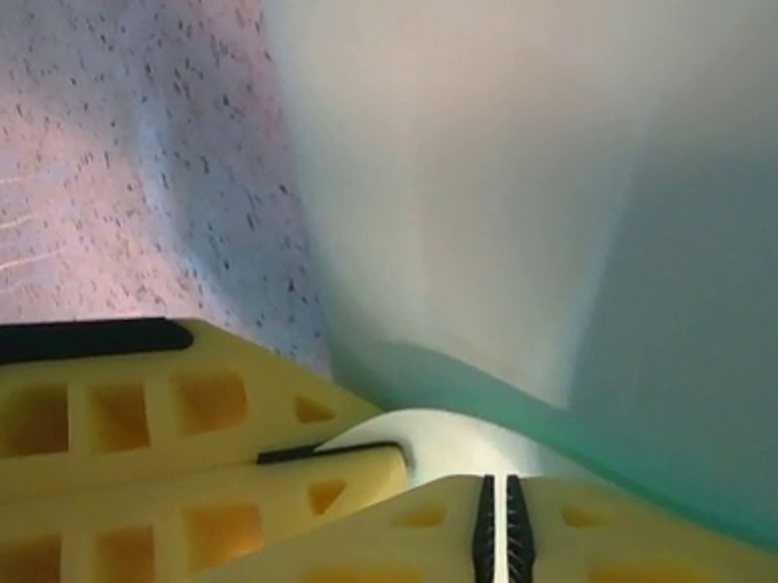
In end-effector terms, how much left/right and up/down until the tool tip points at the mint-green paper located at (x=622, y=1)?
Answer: Right: 0.011 m, up: 0.058 m.
